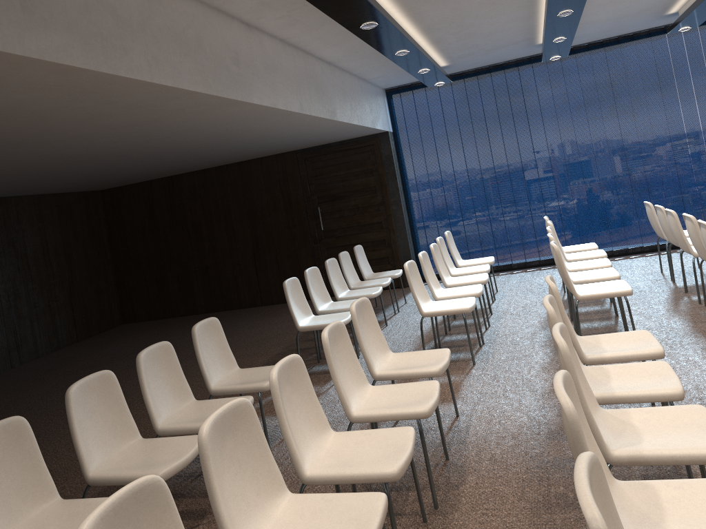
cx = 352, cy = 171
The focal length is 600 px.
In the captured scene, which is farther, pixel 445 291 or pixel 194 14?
pixel 445 291

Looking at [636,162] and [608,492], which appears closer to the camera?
[608,492]

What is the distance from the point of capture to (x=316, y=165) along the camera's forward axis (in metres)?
9.86

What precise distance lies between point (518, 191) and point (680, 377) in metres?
5.22

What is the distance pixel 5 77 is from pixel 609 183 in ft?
26.2

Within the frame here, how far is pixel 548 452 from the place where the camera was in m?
3.33

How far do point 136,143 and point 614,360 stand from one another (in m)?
4.64

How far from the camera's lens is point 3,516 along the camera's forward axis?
2.51 metres

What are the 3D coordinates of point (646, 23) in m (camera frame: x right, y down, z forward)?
(3.94, -1.99, 8.11)

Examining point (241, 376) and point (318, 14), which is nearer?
point (241, 376)

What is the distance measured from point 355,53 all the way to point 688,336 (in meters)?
4.26

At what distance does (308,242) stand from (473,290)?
173 inches

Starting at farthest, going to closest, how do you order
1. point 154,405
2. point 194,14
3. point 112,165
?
point 112,165
point 194,14
point 154,405

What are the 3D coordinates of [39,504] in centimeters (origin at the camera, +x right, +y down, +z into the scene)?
(-137, 146, 265)

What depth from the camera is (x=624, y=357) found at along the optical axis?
330 cm

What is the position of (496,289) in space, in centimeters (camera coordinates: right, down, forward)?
(188, 155, 788)

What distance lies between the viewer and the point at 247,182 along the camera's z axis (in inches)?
400

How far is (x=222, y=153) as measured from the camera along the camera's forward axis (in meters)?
8.43

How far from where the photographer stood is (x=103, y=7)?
3285 millimetres

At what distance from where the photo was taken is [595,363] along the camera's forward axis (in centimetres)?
335

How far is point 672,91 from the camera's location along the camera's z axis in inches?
336

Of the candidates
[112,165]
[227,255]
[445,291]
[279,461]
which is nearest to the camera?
[279,461]

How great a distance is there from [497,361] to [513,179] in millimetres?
4519
